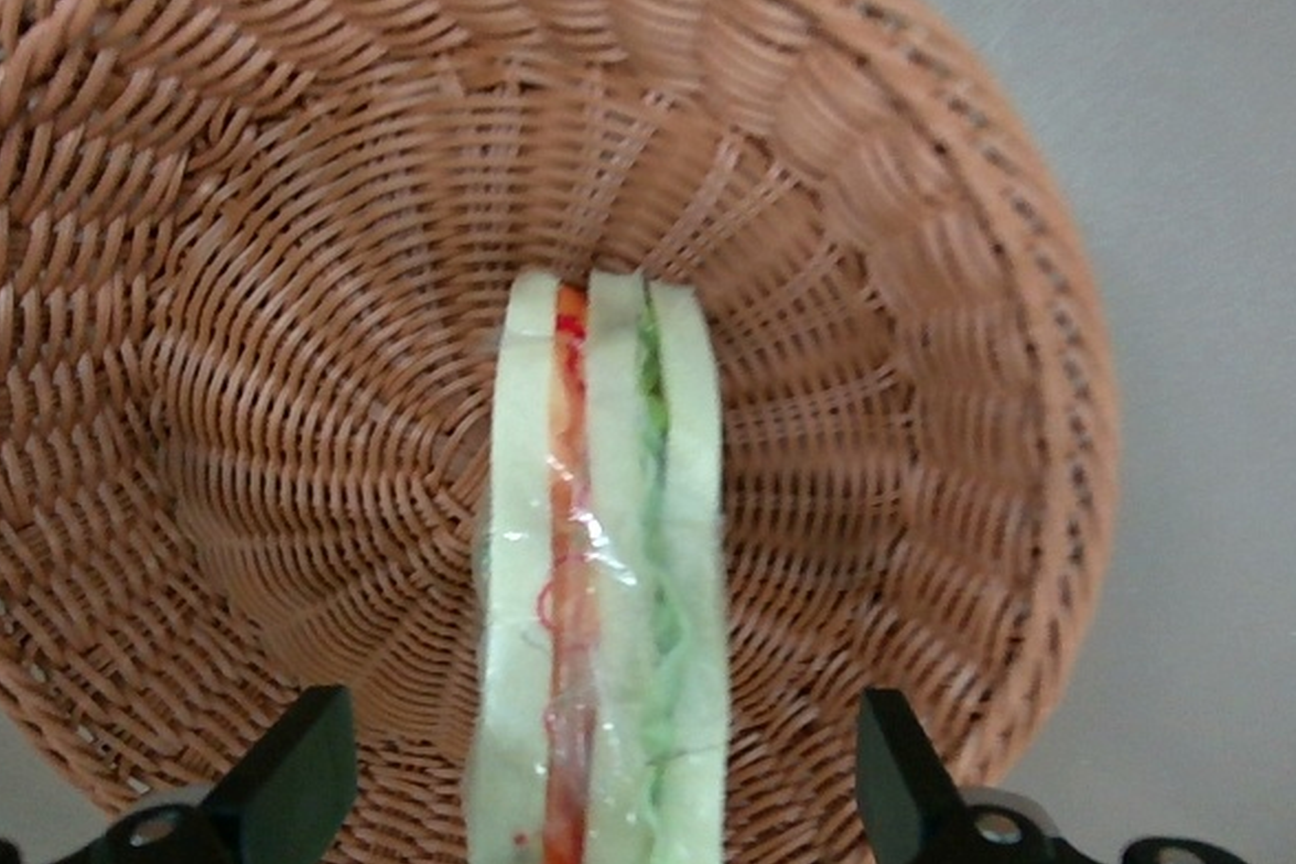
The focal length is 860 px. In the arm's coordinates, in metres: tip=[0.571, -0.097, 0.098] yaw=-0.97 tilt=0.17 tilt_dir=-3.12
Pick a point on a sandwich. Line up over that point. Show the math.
Sandwich: at (600, 613)
Spot straight below the gripper: (612, 699)
Offset right in the picture ~ -0.003 m
Offset up in the picture ~ 0.013 m
Picture right, in the arm's axes = (cos(yaw), sin(yaw)) = (cos(-0.97), sin(-0.97)) = (0.565, -0.825)
Picture up, in the arm's axes = (-sin(yaw), cos(yaw)) = (0.825, 0.565)
Move = offset right * picture right + offset up * picture up = -0.003 * (0.565, -0.825) + 0.013 * (0.825, 0.565) = (0.009, 0.010) m
New position = tip + move = (0.571, -0.097) + (0.009, 0.010) = (0.580, -0.087) m
Length of the move = sqrt(0.009**2 + 0.010**2) = 0.013 m
Lined up already (within 0.02 m)? 0.013 < 0.02, so yes
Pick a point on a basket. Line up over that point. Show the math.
Basket: at (252, 327)
Spot straight below the gripper: (612, 699)
Offset right in the picture ~ -0.111 m
Offset up in the picture ~ 0.056 m
Picture right, in the arm's axes = (cos(yaw), sin(yaw)) = (cos(-0.97), sin(-0.97)) = (0.565, -0.825)
Picture up, in the arm's axes = (-sin(yaw), cos(yaw)) = (0.825, 0.565)
Move = offset right * picture right + offset up * picture up = -0.111 * (0.565, -0.825) + 0.056 * (0.825, 0.565) = (-0.017, 0.123) m
New position = tip + move = (0.571, -0.097) + (-0.017, 0.123) = (0.554, 0.026) m
Length of the move = sqrt((-0.017)**2 + 0.123**2) = 0.124 m
Lined up already (within 0.02 m)? 0.124 >= 0.02, so no
